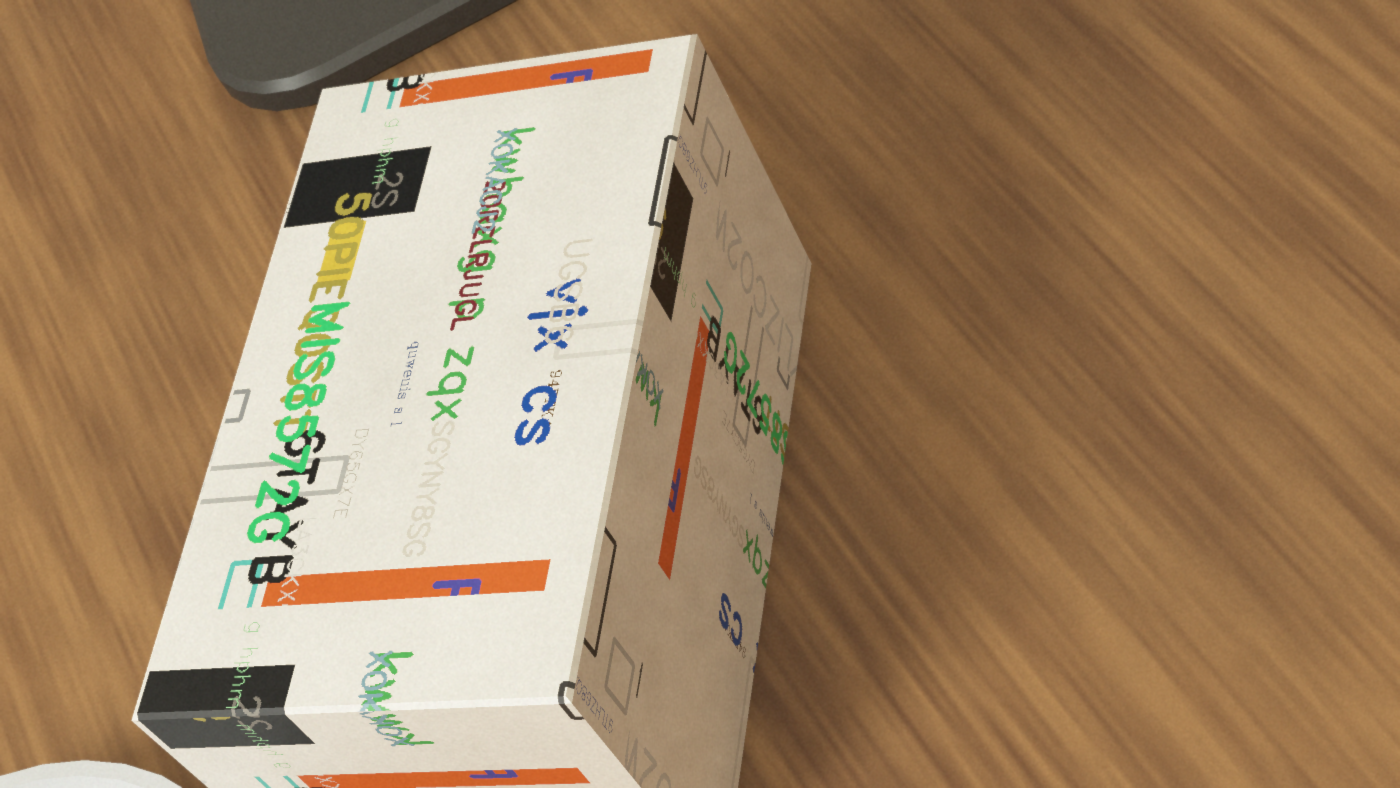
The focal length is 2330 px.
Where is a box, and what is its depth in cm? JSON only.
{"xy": [497, 444], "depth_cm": 36.4}
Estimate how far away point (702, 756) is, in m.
0.38
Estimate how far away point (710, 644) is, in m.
0.39
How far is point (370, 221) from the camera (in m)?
0.40
